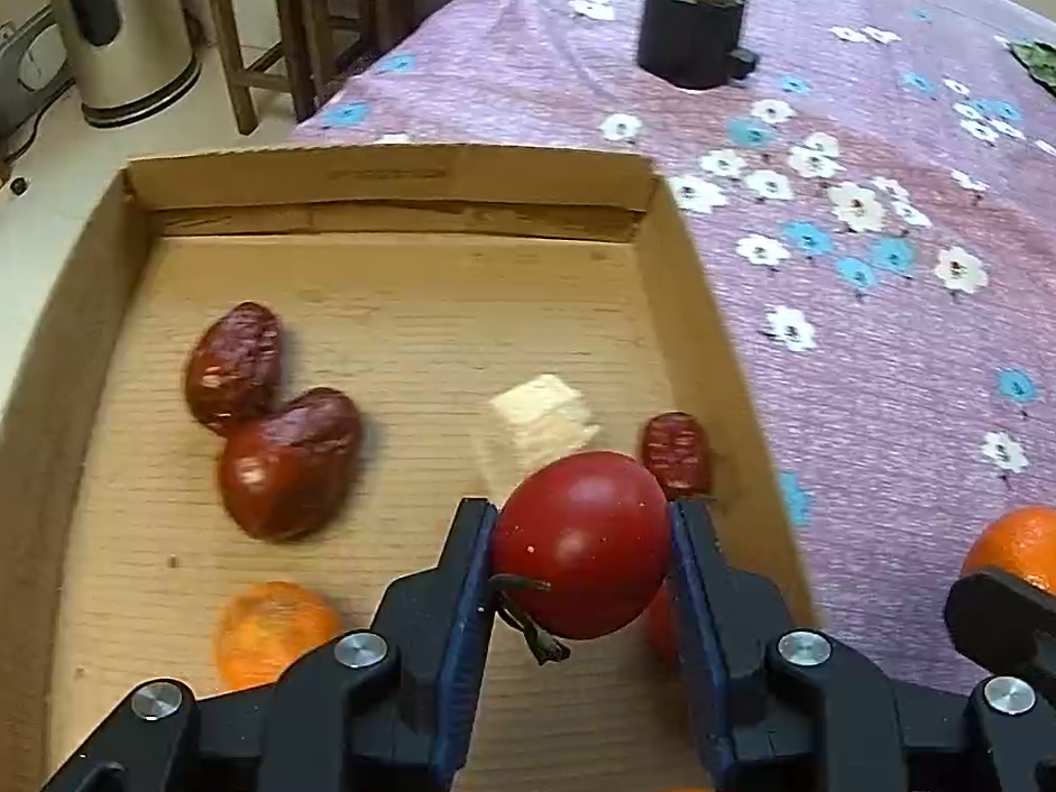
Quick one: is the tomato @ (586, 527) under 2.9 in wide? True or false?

true

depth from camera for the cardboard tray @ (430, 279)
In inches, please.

Its depth is about 9.5 in.

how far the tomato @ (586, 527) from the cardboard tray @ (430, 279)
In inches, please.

It comes to 6.2 in.

